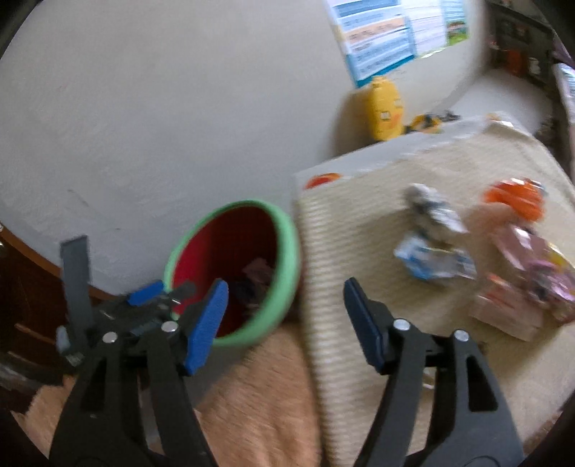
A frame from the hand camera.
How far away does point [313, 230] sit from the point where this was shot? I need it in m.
Estimated at 0.308 metres.
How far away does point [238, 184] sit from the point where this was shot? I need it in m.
Estimated at 0.588 metres.
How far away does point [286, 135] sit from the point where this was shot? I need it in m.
Estimated at 0.568 metres.
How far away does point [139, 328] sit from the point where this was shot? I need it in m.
Estimated at 0.133 metres.
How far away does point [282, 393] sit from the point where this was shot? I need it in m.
Estimated at 0.188 metres.
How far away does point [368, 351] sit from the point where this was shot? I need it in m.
Estimated at 0.074 metres.
